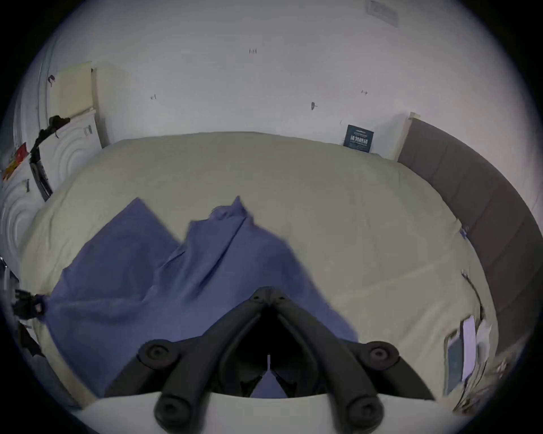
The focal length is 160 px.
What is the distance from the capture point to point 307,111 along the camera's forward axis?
2.266 ft

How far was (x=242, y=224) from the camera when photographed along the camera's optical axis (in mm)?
259

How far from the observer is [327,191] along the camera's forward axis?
0.37m

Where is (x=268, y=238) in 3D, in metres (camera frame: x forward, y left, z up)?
(0.243, 0.004, -0.032)

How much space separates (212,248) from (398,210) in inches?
17.82

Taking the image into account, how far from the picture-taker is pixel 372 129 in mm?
699

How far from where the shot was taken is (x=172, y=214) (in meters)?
0.26

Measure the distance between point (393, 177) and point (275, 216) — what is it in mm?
561

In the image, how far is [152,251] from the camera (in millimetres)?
202

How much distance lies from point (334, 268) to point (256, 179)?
0.26m

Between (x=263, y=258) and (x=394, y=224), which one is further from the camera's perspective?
(x=394, y=224)

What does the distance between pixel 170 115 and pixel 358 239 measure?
108.9cm

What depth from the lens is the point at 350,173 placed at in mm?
464

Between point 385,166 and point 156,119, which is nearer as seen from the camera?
point 385,166

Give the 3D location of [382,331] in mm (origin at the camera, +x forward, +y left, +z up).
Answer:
(153, -158, -161)

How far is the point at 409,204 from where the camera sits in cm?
38.1

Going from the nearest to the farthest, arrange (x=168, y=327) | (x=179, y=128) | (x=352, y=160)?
(x=168, y=327) → (x=352, y=160) → (x=179, y=128)

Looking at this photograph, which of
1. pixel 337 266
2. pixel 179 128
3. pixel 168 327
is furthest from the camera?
pixel 179 128

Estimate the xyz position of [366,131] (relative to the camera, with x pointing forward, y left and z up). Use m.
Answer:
(0.715, -0.527, 0.479)

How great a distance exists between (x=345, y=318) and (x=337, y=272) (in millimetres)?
71

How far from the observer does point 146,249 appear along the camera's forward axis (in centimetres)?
20.2

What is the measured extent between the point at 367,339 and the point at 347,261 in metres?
0.12

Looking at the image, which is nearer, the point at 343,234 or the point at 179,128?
the point at 343,234
